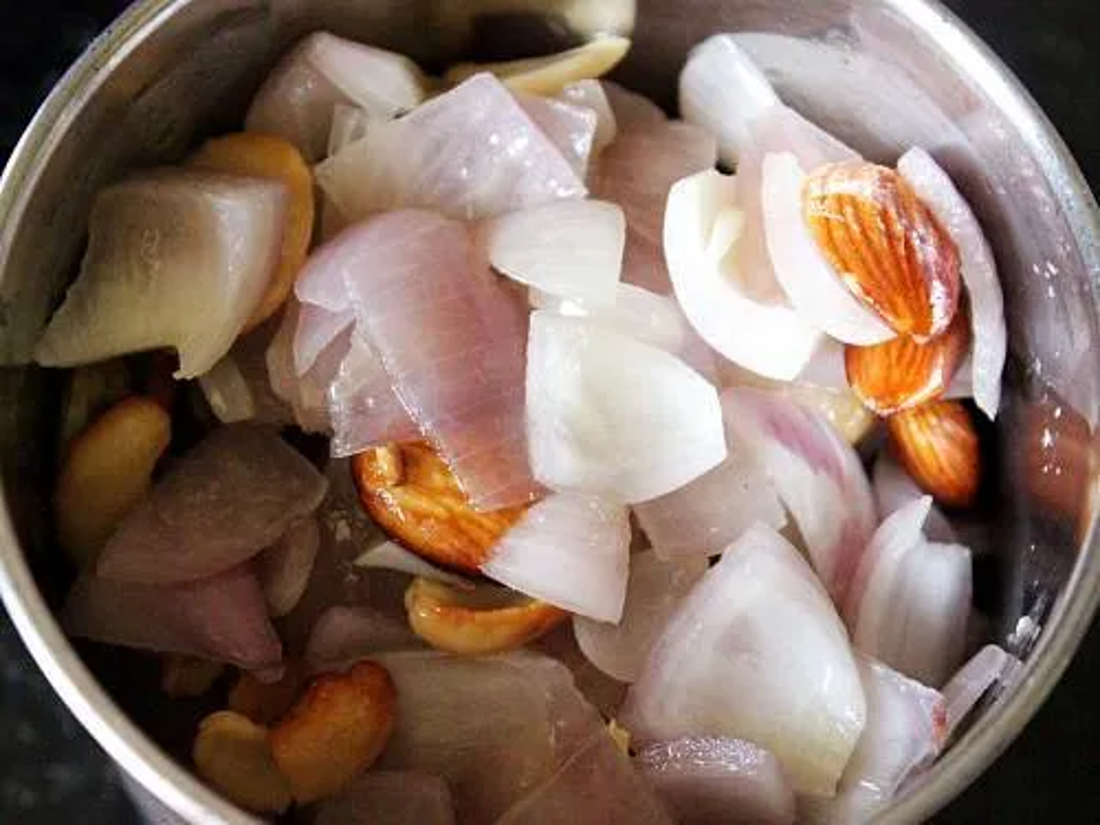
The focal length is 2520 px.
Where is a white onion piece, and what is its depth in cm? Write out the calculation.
Pixel: (757, 665)
Opposite edges: (702, 579), (834, 788)
Size in pixels = sqrt((834 - 702)**2 + (788 - 579)**2) = 247 px
Physical size ~ 2.7 cm
Distance from the camera = focal length * physical size / size in pixels = 2520 * 2.7 / 247 = 27.5 cm
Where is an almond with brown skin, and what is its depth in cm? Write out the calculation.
Pixel: (885, 245)
Opposite edges: (823, 168), (947, 326)
Size in pixels = sqrt((947 - 823)**2 + (326 - 168)**2) = 201 px
Physical size ~ 2.3 cm
Distance from the camera = focal length * physical size / size in pixels = 2520 * 2.3 / 201 = 28.8 cm
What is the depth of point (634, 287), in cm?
29.9
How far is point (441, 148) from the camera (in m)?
0.30
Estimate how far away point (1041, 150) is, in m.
0.29
